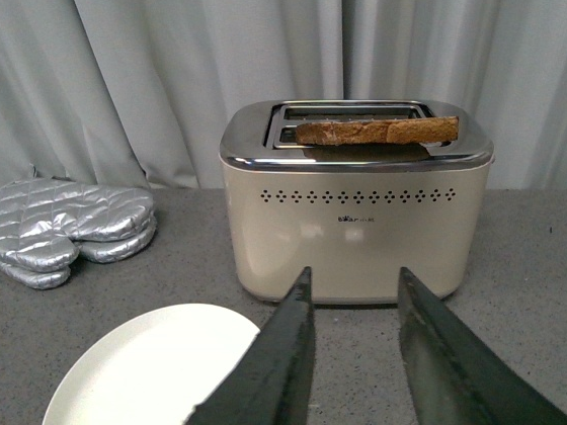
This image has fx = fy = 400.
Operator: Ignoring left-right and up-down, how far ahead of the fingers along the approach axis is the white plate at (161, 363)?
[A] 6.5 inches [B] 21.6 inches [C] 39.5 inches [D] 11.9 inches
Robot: [A] 6.5 inches
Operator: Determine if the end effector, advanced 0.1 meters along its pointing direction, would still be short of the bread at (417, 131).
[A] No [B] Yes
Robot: [B] Yes
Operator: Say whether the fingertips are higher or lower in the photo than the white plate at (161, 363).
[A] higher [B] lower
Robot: [A] higher
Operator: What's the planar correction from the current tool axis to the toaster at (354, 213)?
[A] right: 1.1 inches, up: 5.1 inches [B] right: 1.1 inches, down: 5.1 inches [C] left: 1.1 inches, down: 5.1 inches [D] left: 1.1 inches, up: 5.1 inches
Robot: [B] right: 1.1 inches, down: 5.1 inches
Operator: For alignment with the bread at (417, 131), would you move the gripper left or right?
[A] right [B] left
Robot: [A] right
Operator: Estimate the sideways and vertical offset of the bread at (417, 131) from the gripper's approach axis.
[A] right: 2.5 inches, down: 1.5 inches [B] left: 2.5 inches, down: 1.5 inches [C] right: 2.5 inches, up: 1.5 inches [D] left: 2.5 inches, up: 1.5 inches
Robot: [A] right: 2.5 inches, down: 1.5 inches
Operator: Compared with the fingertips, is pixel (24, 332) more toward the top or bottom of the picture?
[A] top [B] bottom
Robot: [B] bottom
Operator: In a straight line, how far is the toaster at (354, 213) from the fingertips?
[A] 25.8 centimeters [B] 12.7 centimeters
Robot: [A] 25.8 centimeters
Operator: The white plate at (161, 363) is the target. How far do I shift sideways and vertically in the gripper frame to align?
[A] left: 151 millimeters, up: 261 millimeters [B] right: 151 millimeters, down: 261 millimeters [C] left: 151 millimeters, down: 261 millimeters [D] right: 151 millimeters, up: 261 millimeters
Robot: [C] left: 151 millimeters, down: 261 millimeters
